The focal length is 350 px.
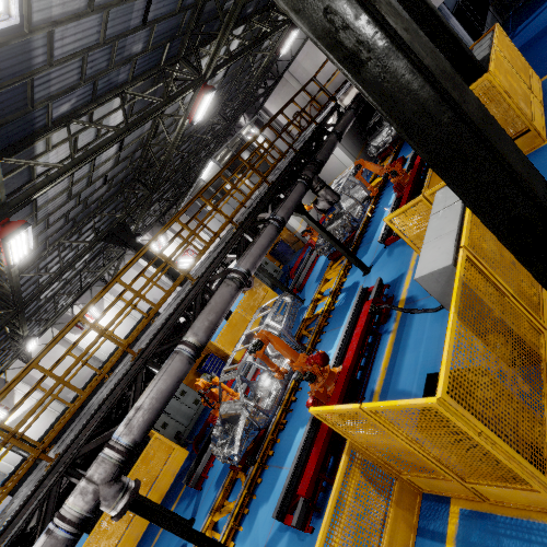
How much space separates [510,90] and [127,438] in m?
10.9

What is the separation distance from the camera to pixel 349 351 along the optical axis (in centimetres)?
790

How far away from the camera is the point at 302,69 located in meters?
25.2

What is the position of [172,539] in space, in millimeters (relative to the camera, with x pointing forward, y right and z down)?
(10469, -2789, 7518)

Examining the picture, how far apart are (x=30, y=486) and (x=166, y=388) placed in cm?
280

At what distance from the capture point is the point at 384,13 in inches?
80.5

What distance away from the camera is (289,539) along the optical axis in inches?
262

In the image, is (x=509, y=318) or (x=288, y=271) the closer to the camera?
(x=509, y=318)

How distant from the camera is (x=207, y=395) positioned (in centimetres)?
1157

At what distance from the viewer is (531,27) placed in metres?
13.6

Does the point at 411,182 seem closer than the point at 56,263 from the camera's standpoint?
Yes

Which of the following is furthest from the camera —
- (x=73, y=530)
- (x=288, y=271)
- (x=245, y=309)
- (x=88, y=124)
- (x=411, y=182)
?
(x=288, y=271)

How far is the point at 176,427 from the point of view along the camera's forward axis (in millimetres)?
15248

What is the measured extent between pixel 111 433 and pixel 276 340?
11.9ft

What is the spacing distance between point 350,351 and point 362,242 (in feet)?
21.5

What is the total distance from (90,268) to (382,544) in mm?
24641

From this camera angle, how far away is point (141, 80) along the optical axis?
10.6 meters

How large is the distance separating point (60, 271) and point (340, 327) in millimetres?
11623

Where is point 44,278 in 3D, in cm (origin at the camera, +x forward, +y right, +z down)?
(1792, -1091, 20)

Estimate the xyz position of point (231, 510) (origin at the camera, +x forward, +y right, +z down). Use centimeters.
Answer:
(871, -95, 566)

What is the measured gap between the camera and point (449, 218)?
4.87 m

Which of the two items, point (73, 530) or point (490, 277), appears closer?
point (490, 277)

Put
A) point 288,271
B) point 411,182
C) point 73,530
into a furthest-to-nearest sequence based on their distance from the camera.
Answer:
point 288,271
point 411,182
point 73,530
